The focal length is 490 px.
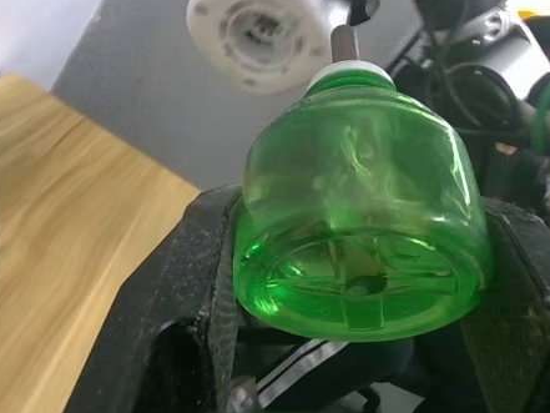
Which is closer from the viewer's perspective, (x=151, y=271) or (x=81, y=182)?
(x=151, y=271)

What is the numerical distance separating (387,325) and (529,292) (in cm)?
3.1

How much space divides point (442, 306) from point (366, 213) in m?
0.026

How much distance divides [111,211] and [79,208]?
0.034 m

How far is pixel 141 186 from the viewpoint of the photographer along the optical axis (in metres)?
0.569

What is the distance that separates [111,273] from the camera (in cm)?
43.2

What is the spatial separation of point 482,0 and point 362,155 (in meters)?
0.294

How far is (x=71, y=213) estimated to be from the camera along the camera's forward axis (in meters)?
0.461

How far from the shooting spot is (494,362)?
0.252 ft

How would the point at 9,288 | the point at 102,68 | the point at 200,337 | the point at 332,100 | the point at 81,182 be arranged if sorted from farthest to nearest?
1. the point at 102,68
2. the point at 81,182
3. the point at 9,288
4. the point at 332,100
5. the point at 200,337

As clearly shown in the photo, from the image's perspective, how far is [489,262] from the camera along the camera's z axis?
0.075 metres

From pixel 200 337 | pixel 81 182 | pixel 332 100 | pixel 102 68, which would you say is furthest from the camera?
pixel 102 68

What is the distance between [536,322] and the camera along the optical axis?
64 millimetres

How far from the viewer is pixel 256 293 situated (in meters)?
0.088

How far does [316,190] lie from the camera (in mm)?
77

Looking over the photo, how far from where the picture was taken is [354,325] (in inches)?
3.70

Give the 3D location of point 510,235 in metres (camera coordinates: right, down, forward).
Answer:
(0.037, 0.005, 0.075)

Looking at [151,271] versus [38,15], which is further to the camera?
[38,15]

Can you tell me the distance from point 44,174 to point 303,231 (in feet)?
1.531

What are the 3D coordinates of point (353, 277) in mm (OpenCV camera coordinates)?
(13, 12, 83)

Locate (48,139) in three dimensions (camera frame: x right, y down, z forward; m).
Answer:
(-0.238, -0.071, 0.529)

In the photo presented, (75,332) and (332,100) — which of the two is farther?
(75,332)

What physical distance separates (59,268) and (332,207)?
0.378 metres
